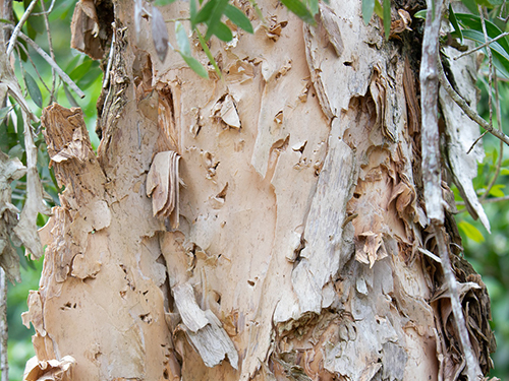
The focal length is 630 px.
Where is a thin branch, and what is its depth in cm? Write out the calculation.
Position in the image: (53, 65)
Edges: (21, 34), (83, 97)
Size in pixels = sqrt((83 - 21)**2 + (97 - 34)**2) = 88 px
Actual size ~ 12.9 cm
Distance from the camera = focal length * actual size / size in pixels = 630 * 12.9 / 88 = 92.4 cm
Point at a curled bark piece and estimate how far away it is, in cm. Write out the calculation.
Position in the image: (204, 329)
Edges: (175, 286), (235, 368)
Size in pixels = sqrt((235 - 175)**2 + (368 - 286)**2) = 102 px
Actual size ~ 13.0 cm
Distance from the camera = focal length * actual size / size in pixels = 630 * 13.0 / 102 = 80.3 cm
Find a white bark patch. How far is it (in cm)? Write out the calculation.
Position in the image: (464, 133)
Edges: (454, 50), (489, 231)
Size in pixels = sqrt((489 - 454)**2 + (231 - 50)**2) = 184 px
Actual size ~ 28.7 cm
Distance from the camera = focal length * actual size / size in pixels = 630 * 28.7 / 184 = 98.3 cm
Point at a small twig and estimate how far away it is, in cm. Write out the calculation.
Position in the image: (501, 143)
Edges: (485, 198), (495, 68)
Size in pixels = sqrt((495 - 485)**2 + (198 - 68)**2) = 130 px
Actual size ~ 20.4 cm
Distance from the camera = focal length * actual size / size in pixels = 630 * 20.4 / 130 = 98.9 cm
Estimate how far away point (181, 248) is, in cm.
84.7
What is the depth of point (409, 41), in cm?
89.0
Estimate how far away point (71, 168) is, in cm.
82.0
